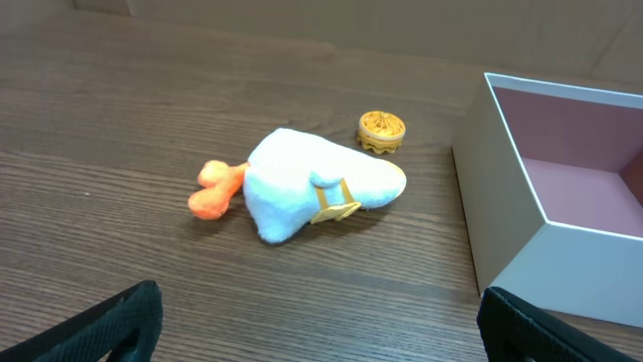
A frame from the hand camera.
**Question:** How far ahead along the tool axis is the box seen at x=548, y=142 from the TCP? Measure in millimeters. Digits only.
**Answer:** 270

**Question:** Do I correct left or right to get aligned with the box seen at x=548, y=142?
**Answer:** right

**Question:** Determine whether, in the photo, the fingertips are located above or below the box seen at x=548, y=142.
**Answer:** below

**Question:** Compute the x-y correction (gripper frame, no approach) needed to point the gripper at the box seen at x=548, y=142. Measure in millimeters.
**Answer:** 248 to the right and 45 down

